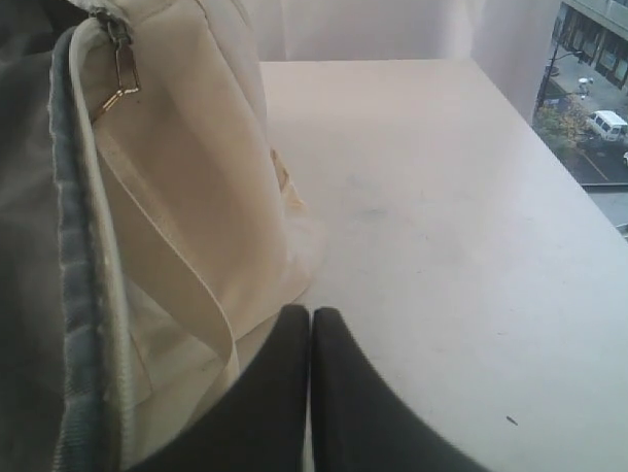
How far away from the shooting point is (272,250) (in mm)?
263

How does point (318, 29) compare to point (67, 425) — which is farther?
point (318, 29)

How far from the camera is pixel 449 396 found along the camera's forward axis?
0.29 m

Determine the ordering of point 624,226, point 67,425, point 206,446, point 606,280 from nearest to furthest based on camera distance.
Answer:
point 206,446 → point 67,425 → point 606,280 → point 624,226

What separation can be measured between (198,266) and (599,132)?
2.25 m

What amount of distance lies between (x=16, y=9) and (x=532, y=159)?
0.44 meters

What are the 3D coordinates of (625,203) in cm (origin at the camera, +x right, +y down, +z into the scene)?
(99.0, -10.4, 163.3)

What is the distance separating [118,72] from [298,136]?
1.019ft

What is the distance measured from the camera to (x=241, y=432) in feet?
0.23

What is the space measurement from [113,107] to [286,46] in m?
0.58

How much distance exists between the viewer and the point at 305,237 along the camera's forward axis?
397 mm

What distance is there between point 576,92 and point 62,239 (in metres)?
2.66

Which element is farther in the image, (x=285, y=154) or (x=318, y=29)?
(x=318, y=29)

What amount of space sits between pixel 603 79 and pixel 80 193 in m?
2.86

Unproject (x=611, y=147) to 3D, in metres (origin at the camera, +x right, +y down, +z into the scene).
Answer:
(1.153, -0.343, 1.983)

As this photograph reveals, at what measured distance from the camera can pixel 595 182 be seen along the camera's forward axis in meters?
1.78

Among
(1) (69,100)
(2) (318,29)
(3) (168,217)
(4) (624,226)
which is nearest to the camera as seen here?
(1) (69,100)

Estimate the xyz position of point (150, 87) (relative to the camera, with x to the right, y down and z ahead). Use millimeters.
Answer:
(-77, -71, 238)

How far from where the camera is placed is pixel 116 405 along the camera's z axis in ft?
0.38

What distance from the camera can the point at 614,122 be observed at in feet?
7.08

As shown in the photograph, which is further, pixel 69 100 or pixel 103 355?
pixel 69 100

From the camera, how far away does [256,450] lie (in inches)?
2.57

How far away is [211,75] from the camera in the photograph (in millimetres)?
240
